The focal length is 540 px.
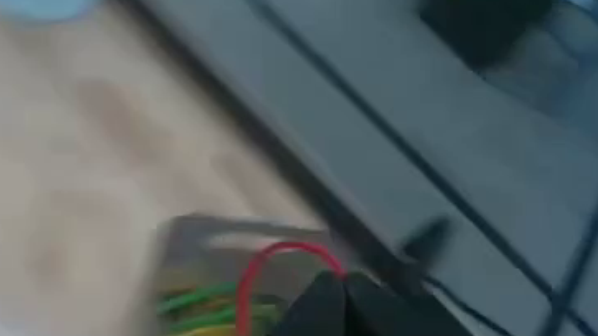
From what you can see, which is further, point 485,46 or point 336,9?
point 485,46

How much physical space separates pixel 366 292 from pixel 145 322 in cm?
28.9

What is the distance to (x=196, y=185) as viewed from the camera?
43.3cm

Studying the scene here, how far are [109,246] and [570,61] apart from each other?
10.064 ft

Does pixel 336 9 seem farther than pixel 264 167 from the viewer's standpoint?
Yes

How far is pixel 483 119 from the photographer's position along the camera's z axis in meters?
2.419

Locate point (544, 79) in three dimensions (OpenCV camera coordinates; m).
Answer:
(1.236, -0.441, 2.744)

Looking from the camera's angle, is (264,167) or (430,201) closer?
(264,167)

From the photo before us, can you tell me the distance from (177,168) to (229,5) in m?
1.768

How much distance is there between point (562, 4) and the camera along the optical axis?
112.38 inches

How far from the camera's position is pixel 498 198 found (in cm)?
210.7

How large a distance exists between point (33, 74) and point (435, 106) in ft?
6.707

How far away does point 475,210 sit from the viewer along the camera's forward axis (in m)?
1.996

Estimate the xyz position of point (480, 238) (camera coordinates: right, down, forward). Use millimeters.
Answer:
(648, 252, 1917)

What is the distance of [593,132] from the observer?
268.8 cm

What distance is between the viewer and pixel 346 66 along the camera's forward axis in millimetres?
2161

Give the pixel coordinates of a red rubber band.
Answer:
(244, 300)

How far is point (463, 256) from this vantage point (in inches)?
71.74
